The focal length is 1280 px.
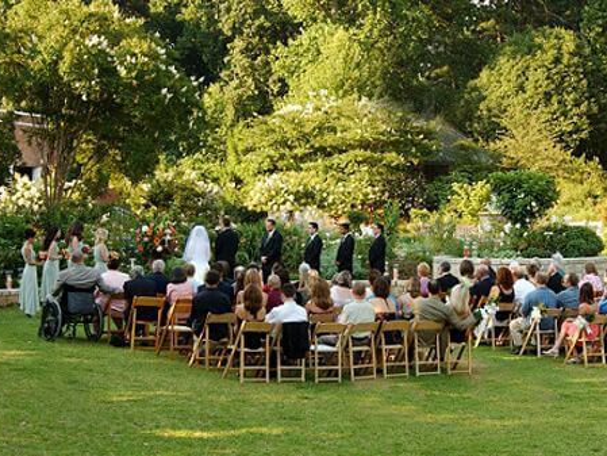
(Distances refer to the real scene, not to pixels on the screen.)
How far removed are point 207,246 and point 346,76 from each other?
23.8 m

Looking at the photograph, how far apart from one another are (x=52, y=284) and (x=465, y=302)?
7.16 meters

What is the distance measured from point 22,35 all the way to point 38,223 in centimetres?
507

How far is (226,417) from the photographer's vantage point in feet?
37.3

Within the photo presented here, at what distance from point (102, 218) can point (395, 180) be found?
1424 centimetres

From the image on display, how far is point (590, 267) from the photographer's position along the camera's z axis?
1723cm

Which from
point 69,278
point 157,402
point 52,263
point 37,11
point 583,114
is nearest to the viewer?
point 157,402

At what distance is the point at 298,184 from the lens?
114 feet

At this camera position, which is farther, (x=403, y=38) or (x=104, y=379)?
(x=403, y=38)

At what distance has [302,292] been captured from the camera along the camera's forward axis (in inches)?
627

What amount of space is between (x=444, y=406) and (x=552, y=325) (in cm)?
441

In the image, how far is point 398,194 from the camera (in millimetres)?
37502

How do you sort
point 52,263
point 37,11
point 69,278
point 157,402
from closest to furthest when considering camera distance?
point 157,402, point 69,278, point 52,263, point 37,11

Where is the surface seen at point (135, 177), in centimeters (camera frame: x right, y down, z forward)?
(-384, -115, 2949)

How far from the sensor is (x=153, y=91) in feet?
94.4

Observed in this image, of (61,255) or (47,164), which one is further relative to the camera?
(47,164)

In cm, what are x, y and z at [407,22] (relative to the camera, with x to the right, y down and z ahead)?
(398, -786, 4868)

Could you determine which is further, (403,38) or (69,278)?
(403,38)

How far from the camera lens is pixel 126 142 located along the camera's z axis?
95.8 feet

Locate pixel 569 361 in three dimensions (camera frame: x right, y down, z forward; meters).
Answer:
(3.26, 1.64, 15.51)

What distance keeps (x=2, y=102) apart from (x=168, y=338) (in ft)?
44.0

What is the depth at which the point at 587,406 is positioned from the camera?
40.8 feet

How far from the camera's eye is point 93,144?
101 feet
